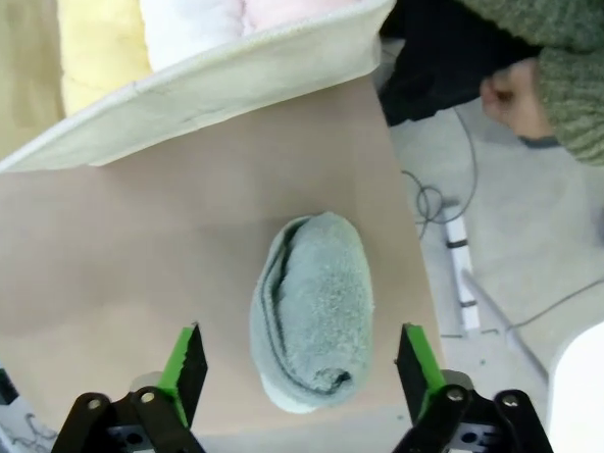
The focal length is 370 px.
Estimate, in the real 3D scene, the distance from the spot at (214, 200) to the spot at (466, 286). 1.088 m
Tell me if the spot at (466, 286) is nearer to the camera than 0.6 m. Nope
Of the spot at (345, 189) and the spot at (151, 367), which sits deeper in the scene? The spot at (151, 367)
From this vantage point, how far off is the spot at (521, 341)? 0.715 m
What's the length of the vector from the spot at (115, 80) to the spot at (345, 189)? 0.190 m
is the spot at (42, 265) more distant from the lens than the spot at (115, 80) Yep
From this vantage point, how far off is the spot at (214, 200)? 0.307 m
